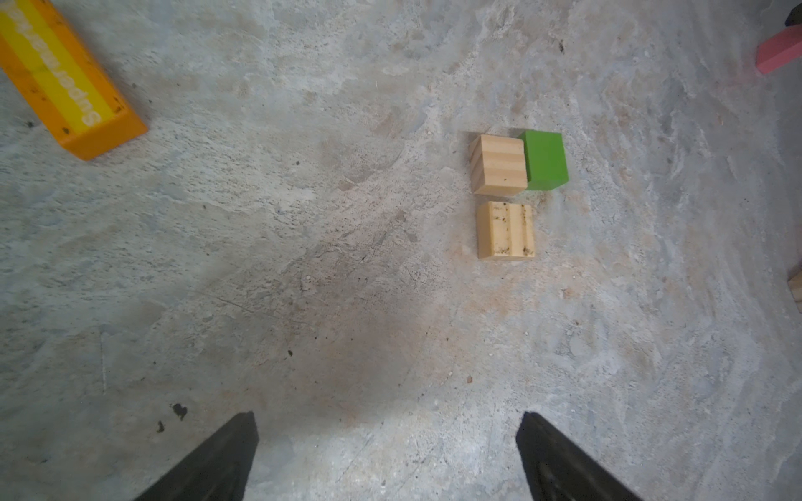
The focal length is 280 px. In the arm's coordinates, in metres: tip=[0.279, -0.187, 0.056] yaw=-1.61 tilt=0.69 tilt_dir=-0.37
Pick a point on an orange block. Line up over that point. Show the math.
Orange block: pixel (65, 87)
Going straight down, the gripper lands at: (358, 392)
Error right in the picture ≈ -0.126 m
Error up in the picture ≈ 0.123 m
Picture right, in the arm's axes = (cos(yaw), sin(yaw)) = (cos(-1.61), sin(-1.61)) = (-0.039, -0.999)
Picture up, in the arm's axes = (-sin(yaw), cos(yaw)) = (0.999, -0.039)
Move = error right × picture right + error up × picture up = -0.126 × (-0.039, -0.999) + 0.123 × (0.999, -0.039) = (0.128, 0.121) m
Goal = tip + move = (0.279, -0.187) + (0.128, 0.121) = (0.407, -0.066) m
Distance to move = √(0.128² + 0.121²) = 0.176 m
Lined up before moving (within 0.02 m)? 0.176 ≥ 0.02, so no
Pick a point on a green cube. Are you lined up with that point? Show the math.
Green cube: pixel (544, 160)
Going straight down, the gripper lands at: (358, 392)
Error right in the picture ≈ 0.113 m
Error up in the picture ≈ 0.127 m
Picture right, in the arm's axes = (cos(yaw), sin(yaw)) = (cos(-1.61), sin(-1.61)) = (-0.039, -0.999)
Picture up, in the arm's axes = (-sin(yaw), cos(yaw)) = (0.999, -0.039)
Move = error right × picture right + error up × picture up = 0.113 × (-0.039, -0.999) + 0.127 × (0.999, -0.039) = (0.122, -0.118) m
Goal = tip + move = (0.279, -0.187) + (0.122, -0.118) = (0.401, -0.305) m
Distance to move = √(0.122² + (-0.118)²) = 0.170 m
Lined up (within 0.02 m)? 0.170 ≥ 0.02, so no
